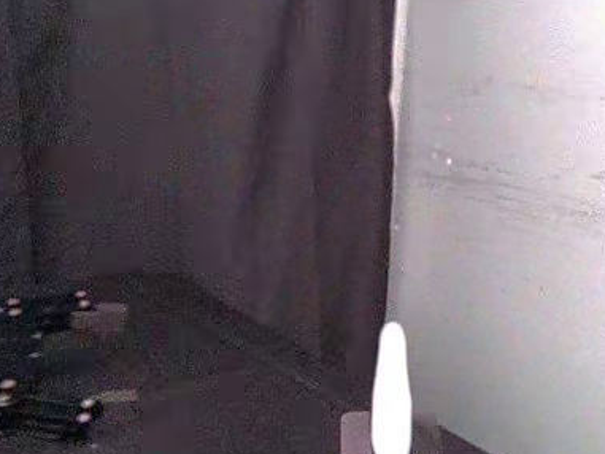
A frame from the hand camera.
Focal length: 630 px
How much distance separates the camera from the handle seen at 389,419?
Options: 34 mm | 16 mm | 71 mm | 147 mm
147 mm
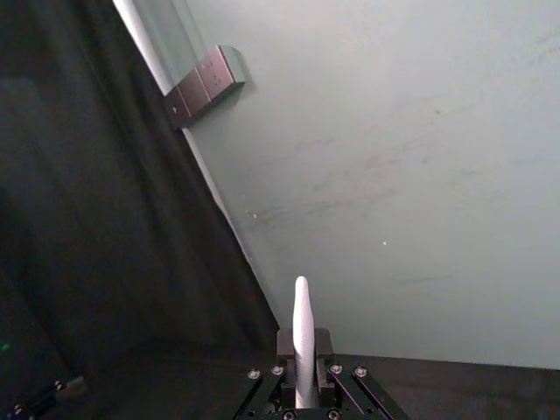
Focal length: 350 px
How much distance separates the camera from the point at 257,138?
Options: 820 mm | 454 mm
820 mm
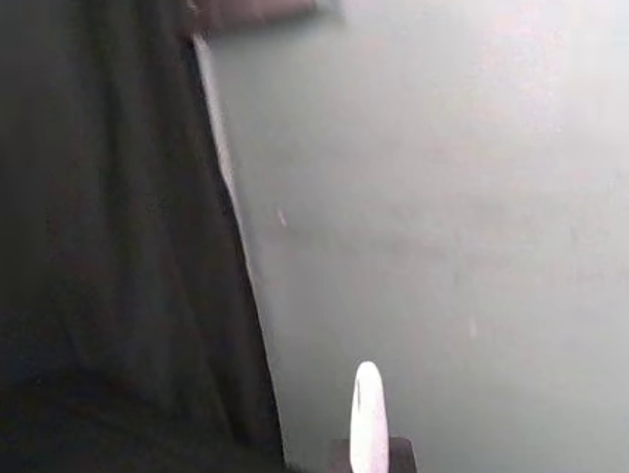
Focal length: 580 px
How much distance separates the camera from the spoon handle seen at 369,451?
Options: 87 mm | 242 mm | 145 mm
145 mm
